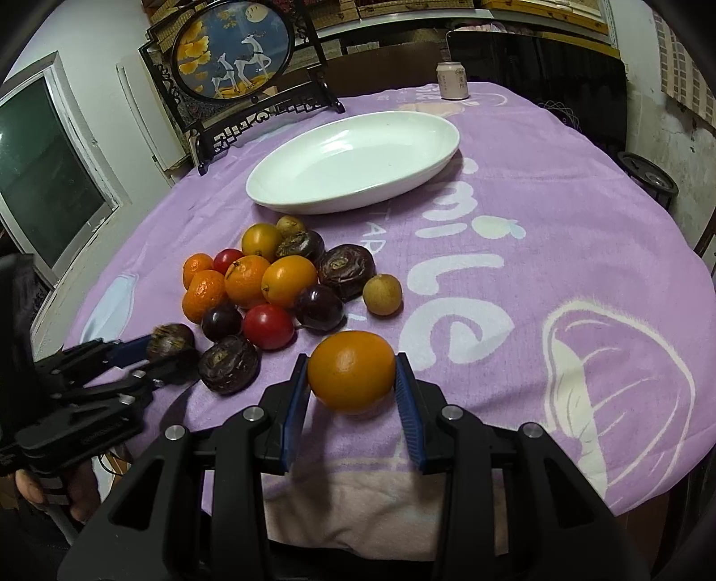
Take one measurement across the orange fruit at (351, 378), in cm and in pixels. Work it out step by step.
Actual span ~ 3.6 cm
Opposite edges: (351, 330), (351, 414)
Span in the image = 414 - 330 = 84 px
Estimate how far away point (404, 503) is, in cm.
9.1
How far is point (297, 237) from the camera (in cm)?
20.8
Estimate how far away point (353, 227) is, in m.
0.23
